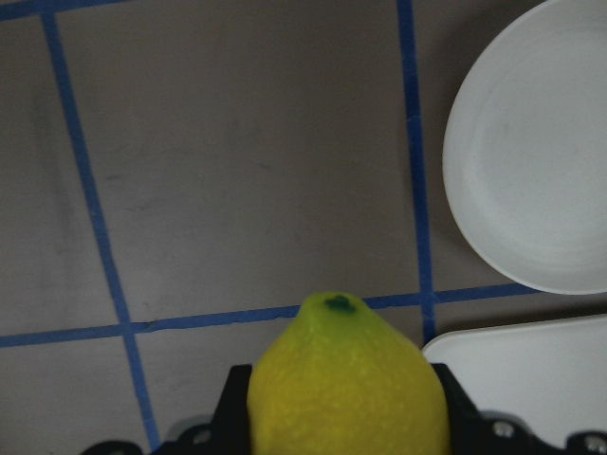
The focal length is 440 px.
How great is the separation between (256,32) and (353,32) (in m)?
0.06

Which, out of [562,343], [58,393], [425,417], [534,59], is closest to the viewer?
[425,417]

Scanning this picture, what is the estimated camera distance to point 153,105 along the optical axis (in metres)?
0.31

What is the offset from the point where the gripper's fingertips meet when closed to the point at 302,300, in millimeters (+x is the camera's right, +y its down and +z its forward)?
(-14, -1, 183)

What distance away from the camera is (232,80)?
0.991ft

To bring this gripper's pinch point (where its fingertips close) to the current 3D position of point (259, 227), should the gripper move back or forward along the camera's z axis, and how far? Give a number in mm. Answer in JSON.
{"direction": "forward", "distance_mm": 169}

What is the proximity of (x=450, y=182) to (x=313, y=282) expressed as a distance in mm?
124

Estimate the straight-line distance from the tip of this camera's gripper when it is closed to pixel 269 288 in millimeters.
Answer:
185

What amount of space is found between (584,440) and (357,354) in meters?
0.06

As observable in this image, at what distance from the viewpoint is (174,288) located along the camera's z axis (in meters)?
0.34

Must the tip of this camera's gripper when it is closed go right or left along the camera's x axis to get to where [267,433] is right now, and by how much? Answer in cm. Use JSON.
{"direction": "left", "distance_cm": 2.2}

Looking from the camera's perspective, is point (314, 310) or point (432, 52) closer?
point (314, 310)

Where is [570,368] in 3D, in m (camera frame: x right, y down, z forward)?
(0.211, 0.112, 0.350)

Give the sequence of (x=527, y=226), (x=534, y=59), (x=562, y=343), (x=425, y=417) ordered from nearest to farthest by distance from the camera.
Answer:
(x=425, y=417) → (x=534, y=59) → (x=527, y=226) → (x=562, y=343)

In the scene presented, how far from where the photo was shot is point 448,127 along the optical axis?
281 millimetres

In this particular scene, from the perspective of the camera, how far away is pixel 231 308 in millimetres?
346

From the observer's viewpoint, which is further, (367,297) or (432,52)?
(367,297)

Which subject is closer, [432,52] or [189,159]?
[432,52]

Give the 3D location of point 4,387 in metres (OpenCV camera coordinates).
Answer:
(-0.254, 0.135, 0.369)

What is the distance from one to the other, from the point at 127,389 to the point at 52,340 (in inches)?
2.83

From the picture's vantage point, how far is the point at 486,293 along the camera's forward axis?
339 millimetres

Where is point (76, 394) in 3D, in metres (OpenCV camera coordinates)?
(-0.192, 0.140, 0.369)

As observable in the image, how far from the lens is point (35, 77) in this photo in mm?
304

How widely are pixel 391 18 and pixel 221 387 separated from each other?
1.005 feet

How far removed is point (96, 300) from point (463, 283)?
285 mm

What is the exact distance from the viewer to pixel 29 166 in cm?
32.0

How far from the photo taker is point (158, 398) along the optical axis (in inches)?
14.49
